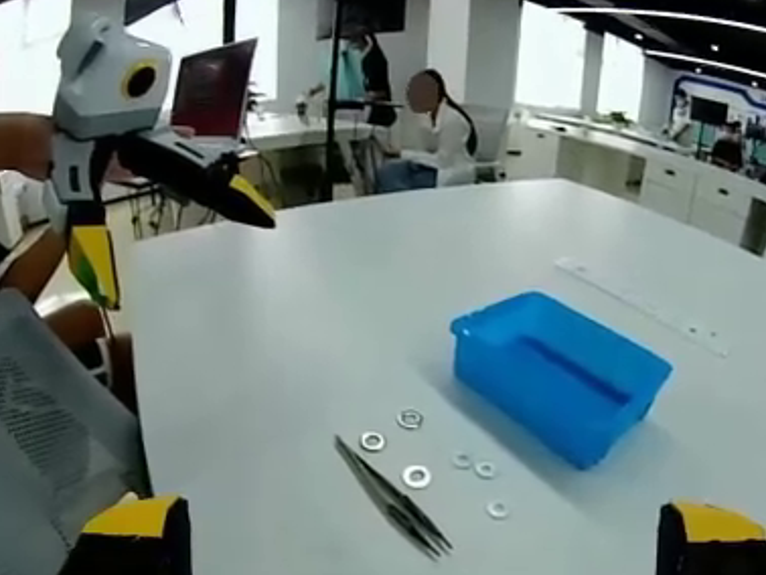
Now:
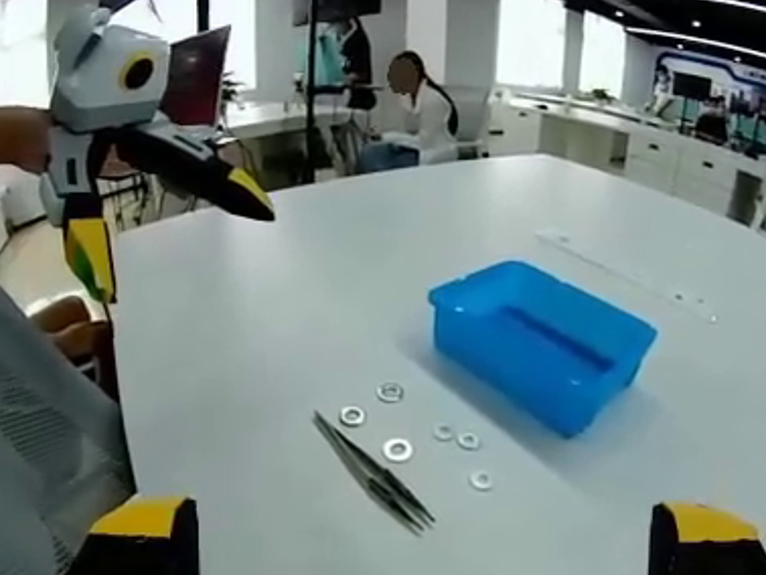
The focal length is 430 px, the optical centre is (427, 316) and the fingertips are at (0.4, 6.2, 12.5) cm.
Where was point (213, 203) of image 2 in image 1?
[224, 215]
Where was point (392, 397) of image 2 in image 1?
[411, 424]
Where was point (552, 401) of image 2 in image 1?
[567, 433]
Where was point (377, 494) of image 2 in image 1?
[396, 520]
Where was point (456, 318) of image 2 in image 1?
[477, 348]
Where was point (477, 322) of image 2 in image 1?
[496, 352]
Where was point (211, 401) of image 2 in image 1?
[230, 417]
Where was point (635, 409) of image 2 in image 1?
[648, 443]
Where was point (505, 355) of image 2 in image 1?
[524, 386]
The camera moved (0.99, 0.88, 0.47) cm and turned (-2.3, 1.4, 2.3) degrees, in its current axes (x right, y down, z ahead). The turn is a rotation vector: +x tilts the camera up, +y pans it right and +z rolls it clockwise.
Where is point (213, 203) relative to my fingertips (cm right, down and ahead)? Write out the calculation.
Match in image 1: (224, 215)
Lens distortion: too large to triangulate
Depth by eye ≈ 27.5 cm
Right of the camera ≈ -15.4 cm
Down from the camera ≈ -8.1 cm
Offset = (right, down, depth) − fingertips = (-15.4, -8.1, 27.5) − (0.4, 6.2, 12.5) = (-15.8, -14.3, 15.0) cm
If I closed now, would that point be between the fingertips? no
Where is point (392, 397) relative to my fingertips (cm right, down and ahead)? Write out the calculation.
Match in image 1: (411, 424)
Lens distortion: small
Without the rotation = (411, 424) rotated by (2.3, -1.4, -2.3) degrees = (405, 407)
Disparity in x = 405 − 392 = 13 px
Pixels from centre = 405 − 427 = -22 px
Depth = (focal length × move right − pixels from centre × move ahead) / disparity = (430 × 0.99 − (-22) × 0.47) / 13 = (425.7 − (-10.34)) / 13 = 436.04 / 13 = 33.5 cm
Right of the camera ≈ -2.8 cm
Down from the camera ≈ 6.5 cm
Offset = (right, down, depth) − fingertips = (-2.8, 6.5, 33.5) − (0.4, 6.2, 12.5) = (-3.2, 0.3, 21.0) cm
If I closed now, would that point be between the fingertips? no
